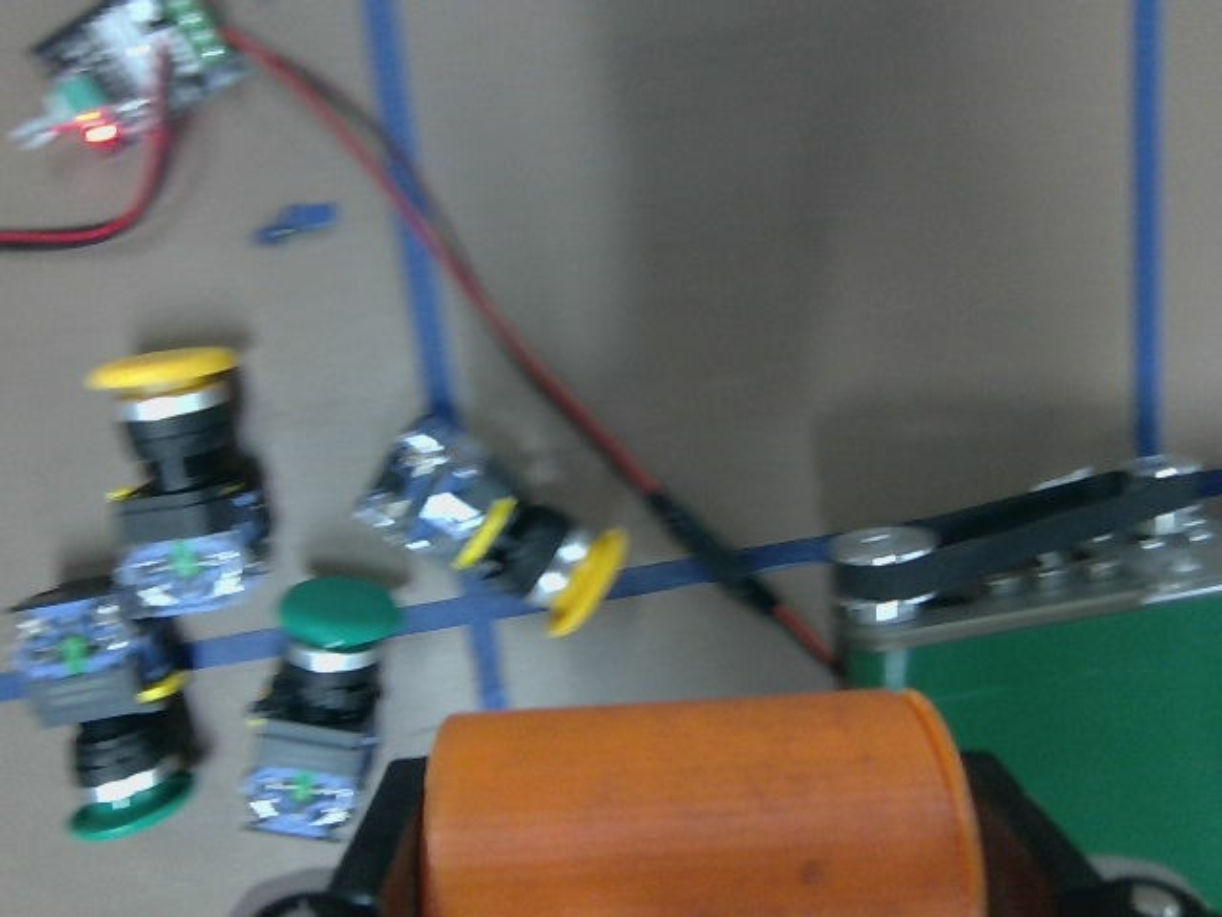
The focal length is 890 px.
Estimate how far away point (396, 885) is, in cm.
12.0
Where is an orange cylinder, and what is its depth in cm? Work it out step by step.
Position in the image: (808, 803)
Endpoints: (424, 804), (970, 804)
Size in the image = 970 - 424 = 546 px
True size ~ 8.1 cm
Depth = focal length * true size / size in the image = 890 * 8.1 / 546 = 13.2 cm
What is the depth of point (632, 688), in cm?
31.4
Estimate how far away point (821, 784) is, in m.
0.133
